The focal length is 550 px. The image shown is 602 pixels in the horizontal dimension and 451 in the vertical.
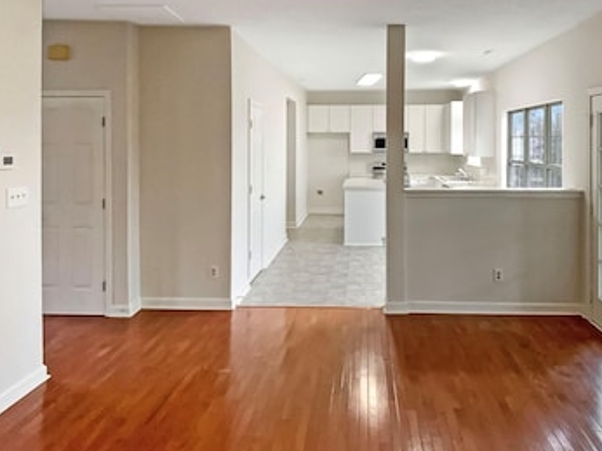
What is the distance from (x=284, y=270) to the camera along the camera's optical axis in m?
6.64

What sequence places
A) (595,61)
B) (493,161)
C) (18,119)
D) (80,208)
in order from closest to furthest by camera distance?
(18,119)
(595,61)
(80,208)
(493,161)

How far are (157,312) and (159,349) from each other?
0.93m

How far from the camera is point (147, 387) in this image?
3.60 m

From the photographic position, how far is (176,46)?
490 centimetres

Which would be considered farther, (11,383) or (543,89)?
(543,89)

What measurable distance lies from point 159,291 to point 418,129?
582 centimetres

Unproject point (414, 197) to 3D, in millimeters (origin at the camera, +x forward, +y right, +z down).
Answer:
(4748, 1015, -257)

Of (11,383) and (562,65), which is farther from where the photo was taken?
(562,65)

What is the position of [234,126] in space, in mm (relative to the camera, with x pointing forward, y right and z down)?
(5003, -591, -919)

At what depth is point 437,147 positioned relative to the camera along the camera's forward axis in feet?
31.1

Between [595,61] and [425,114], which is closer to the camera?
[595,61]

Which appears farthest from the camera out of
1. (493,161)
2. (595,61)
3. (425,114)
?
(425,114)

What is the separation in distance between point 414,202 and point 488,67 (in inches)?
129

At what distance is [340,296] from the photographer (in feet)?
18.1

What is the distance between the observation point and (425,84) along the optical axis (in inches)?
352

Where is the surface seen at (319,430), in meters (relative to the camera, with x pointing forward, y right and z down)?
(2.97, 0.11, 1.05)

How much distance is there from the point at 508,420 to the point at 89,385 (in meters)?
2.52

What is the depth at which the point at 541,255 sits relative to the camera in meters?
4.72

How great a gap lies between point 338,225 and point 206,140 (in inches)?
202

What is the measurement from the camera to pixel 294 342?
430cm

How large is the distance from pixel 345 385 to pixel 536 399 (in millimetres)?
1133

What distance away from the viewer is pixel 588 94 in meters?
4.34
